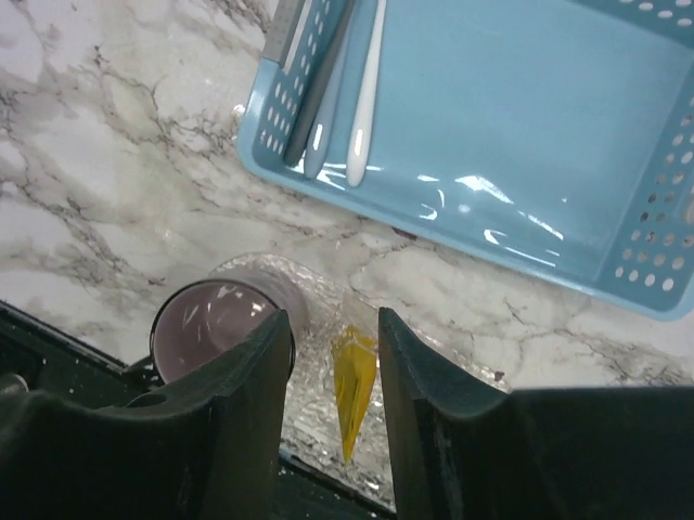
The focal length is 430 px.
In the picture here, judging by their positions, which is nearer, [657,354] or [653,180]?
[653,180]

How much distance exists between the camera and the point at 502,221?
1.095 ft

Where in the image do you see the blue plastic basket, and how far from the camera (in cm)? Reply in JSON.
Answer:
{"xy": [521, 120], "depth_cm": 32.4}

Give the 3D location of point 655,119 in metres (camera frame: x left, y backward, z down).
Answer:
(-0.235, -0.323, -0.110)

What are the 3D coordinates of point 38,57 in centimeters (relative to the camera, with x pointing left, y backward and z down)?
(24.1, -32.5, -15.9)

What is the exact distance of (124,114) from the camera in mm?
329

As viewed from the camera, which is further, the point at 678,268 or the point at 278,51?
the point at 678,268

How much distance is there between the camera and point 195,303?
290 millimetres

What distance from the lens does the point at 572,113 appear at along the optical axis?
1.060ft

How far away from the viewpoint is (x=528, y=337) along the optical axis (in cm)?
34.8

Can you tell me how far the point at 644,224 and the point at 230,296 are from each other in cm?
31.5

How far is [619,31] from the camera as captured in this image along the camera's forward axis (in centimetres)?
31.5

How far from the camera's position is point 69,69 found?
0.325 m

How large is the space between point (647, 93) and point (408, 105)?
18.3 centimetres

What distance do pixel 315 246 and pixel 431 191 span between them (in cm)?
10.1

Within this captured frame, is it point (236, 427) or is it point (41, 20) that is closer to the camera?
point (236, 427)

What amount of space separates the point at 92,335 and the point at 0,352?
0.075 m

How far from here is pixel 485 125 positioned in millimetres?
325
